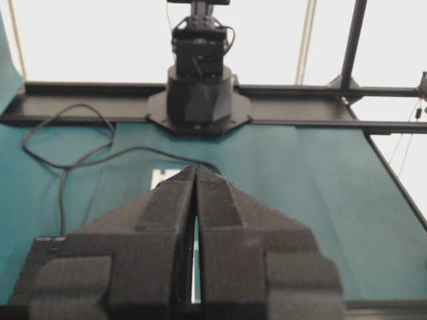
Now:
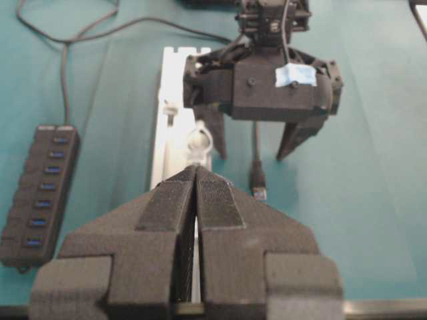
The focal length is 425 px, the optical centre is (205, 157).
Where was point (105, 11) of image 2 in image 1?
[101, 142]
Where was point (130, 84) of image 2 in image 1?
[121, 201]
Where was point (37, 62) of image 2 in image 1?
[39, 184]
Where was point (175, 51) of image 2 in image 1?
[162, 173]
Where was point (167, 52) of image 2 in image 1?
[155, 173]
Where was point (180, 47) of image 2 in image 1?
[166, 169]
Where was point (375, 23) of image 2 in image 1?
[335, 148]
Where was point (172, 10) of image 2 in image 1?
[160, 141]
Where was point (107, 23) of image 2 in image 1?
[103, 152]
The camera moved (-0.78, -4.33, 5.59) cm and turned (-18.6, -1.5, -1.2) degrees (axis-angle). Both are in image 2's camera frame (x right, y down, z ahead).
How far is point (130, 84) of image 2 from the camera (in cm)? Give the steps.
Same point in image 1: (121, 201)
Lens distortion: small
With the camera's turn undone = (121, 201) rotated by (18.6, 1.5, 1.2) degrees = (132, 60)
Shift in y = 60 - 84 = -24 px
Pixels from centre = 60 - 157 = -97 px
Depth = (focal length * move down - pixels from centre * move ahead) / shift = (425 * (-4.33) - (-97) * 5.59) / (-24) = (-1840.25 - (-542.23)) / (-24) = -1298.02 / (-24) = 54.1 cm
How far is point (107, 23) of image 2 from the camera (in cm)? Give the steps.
Same point in image 1: (103, 152)
Lens distortion: small
With the camera's turn undone = (103, 152) rotated by (18.6, 1.5, 1.2) degrees = (111, 7)
Shift in y = 7 - 23 = -16 px
Pixels from centre = 7 - 157 = -150 px
Depth = (focal length * move down - pixels from centre * move ahead) / shift = (425 * (-4.33) - (-150) * 5.59) / (-16) = (-1840.25 - (-838.5)) / (-16) = -1001.75 / (-16) = 62.6 cm
